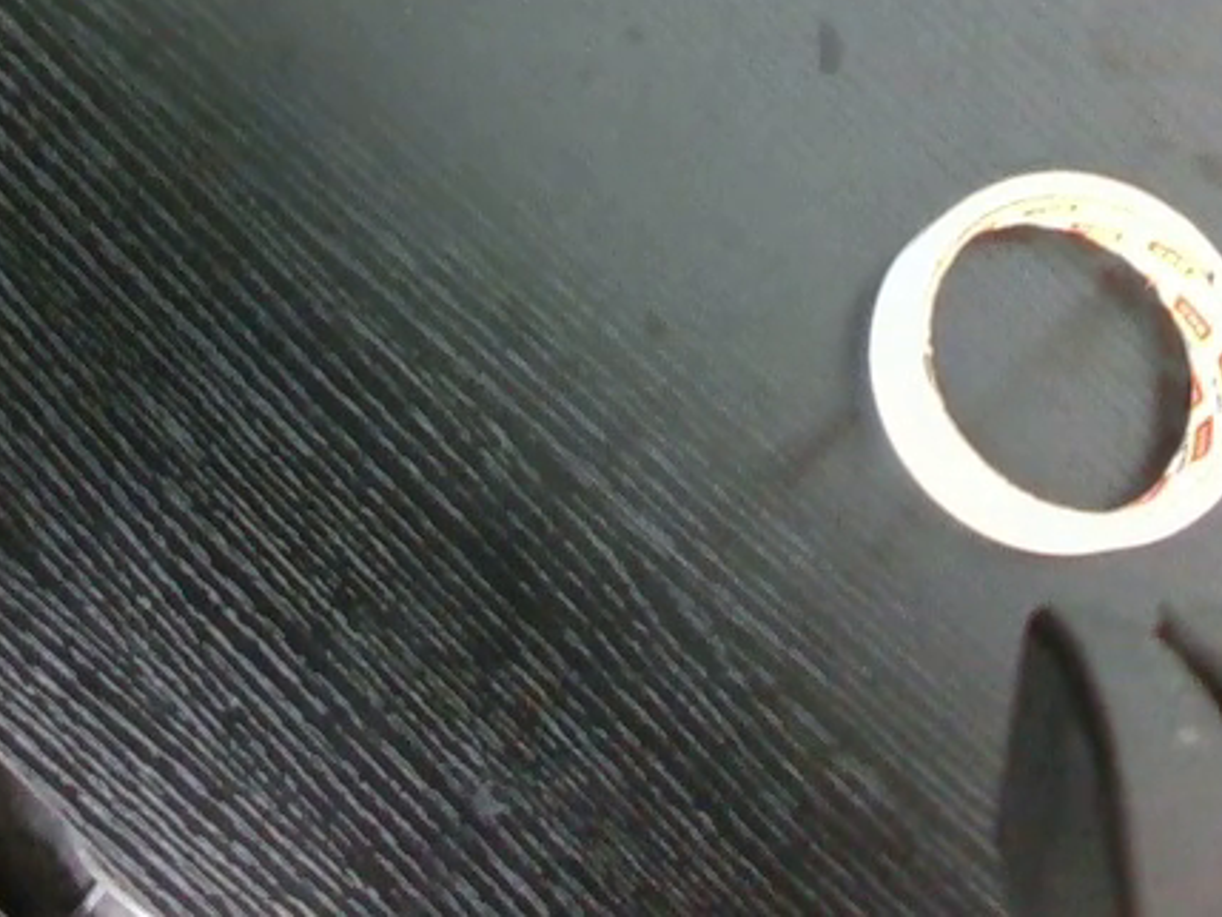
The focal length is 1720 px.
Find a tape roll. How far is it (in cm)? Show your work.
Location: (1069, 365)
Opposite edges: (1066, 172), (1066, 553)
Apparent span = 553 − 172 = 381 px
Real span ≈ 9.2 cm
Depth = focal length × real span / apparent span = 1720 × 9.2 / 381 = 41.5 cm
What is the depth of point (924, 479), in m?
0.41
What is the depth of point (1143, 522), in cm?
40.2
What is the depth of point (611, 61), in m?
0.43
